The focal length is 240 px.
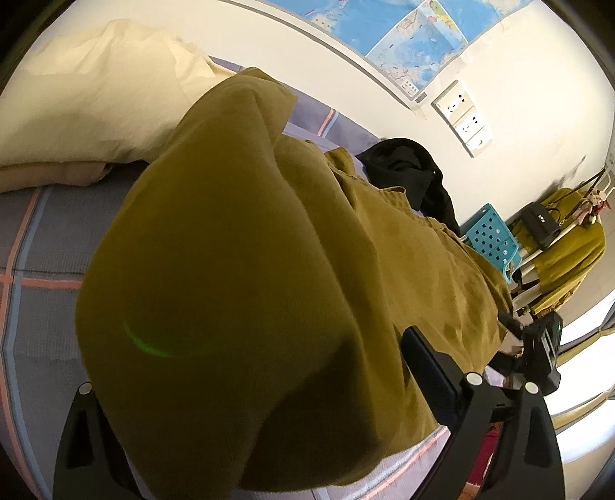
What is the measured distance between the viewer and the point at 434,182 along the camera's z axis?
14.04 inches

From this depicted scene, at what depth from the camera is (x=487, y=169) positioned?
502mm

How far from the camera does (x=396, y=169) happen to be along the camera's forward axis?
33.8 cm

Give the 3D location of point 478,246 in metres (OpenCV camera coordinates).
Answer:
(0.623, -0.076, 0.698)

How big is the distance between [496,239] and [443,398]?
0.859 meters

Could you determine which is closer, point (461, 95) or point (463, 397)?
point (463, 397)

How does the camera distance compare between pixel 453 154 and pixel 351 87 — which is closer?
pixel 351 87

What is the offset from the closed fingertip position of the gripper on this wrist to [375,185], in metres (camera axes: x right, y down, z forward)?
(0.105, -0.158, 0.203)

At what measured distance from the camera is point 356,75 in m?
0.270

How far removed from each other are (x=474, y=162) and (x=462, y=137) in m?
0.125

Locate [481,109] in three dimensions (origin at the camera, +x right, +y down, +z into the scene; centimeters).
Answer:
(38.6, -34.6, 32.7)

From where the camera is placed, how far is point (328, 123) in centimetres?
33.1

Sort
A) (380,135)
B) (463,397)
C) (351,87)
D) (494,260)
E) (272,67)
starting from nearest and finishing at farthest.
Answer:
1. (463,397)
2. (272,67)
3. (351,87)
4. (380,135)
5. (494,260)

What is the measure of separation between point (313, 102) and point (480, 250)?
0.755 metres

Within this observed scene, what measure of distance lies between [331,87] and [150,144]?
0.983ft

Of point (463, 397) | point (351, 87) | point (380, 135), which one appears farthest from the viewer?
point (380, 135)

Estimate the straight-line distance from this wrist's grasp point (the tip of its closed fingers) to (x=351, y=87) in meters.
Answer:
0.360

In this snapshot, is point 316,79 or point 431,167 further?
point 431,167

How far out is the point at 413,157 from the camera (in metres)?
0.347

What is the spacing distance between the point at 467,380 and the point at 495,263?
2.760 feet

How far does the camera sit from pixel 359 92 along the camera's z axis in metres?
0.299

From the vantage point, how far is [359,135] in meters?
0.365

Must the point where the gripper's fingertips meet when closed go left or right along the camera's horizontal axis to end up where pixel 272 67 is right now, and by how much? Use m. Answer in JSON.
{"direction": "left", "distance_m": 0.045}

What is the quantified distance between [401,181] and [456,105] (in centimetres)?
24.9

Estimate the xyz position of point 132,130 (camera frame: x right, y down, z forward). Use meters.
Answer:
(-0.096, -0.075, 0.089)

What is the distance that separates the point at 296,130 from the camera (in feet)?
0.934

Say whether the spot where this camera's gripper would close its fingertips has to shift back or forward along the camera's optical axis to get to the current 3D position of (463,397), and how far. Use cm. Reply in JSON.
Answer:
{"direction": "back", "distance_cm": 7.5}
